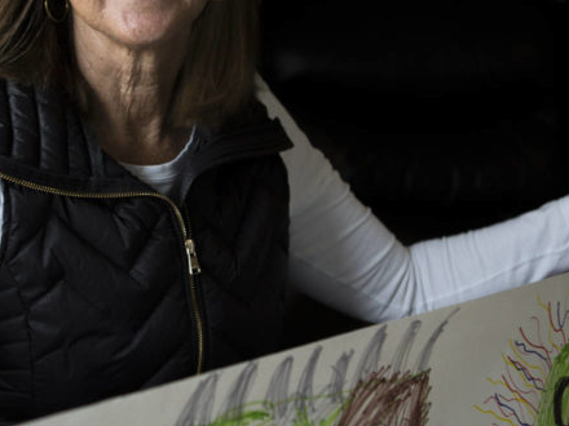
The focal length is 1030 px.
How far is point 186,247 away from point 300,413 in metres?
0.33

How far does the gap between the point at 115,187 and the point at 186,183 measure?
90 millimetres

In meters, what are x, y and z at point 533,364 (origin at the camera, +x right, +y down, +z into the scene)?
(0.22, 0.14, 0.92)

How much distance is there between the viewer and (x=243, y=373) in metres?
0.71

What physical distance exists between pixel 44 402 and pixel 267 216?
1.01 ft

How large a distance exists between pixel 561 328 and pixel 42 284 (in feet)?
1.61

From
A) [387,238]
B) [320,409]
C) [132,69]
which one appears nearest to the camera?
[320,409]

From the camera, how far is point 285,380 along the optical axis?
0.74 meters

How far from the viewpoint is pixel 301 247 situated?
1289mm

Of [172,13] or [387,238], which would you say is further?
[387,238]

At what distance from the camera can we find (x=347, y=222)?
4.23 ft

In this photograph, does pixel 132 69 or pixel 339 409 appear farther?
pixel 132 69

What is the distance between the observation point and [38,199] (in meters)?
0.97

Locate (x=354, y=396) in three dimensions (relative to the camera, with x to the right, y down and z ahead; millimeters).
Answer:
(53, 140, 781)

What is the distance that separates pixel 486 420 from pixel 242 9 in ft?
2.00

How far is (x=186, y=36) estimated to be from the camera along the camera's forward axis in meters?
1.16

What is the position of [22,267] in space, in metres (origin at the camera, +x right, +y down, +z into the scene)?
(-0.25, 0.05, 0.97)

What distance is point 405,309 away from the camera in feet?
4.34

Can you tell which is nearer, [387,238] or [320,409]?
[320,409]

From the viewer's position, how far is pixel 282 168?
1.18 meters

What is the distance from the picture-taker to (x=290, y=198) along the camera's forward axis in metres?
1.22

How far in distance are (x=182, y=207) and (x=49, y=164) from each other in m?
0.15

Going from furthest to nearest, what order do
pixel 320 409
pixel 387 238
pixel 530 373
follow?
pixel 387 238 → pixel 530 373 → pixel 320 409
